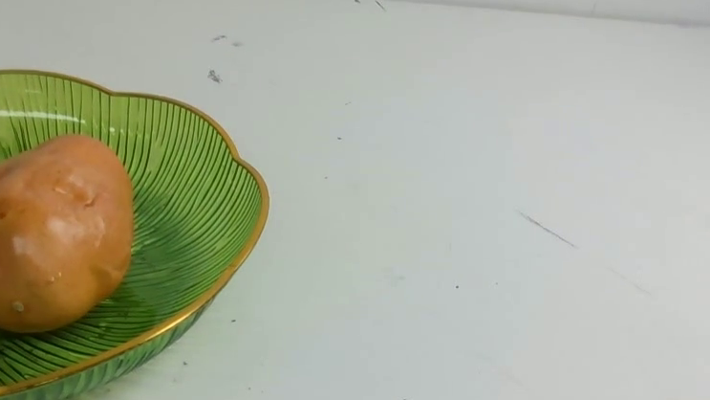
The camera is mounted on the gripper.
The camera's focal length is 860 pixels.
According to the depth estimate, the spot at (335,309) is 37.6 centimetres from the camera.
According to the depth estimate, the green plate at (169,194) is 41.8 centimetres from the camera.
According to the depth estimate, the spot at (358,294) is 38.7 centimetres from the camera.
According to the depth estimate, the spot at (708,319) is 39.6 centimetres from the camera.
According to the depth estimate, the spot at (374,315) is 37.5 centimetres from the camera.
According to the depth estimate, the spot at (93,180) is 33.1 centimetres from the camera.
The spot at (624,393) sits 34.5 centimetres from the camera.
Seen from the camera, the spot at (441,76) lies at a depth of 62.6 centimetres.
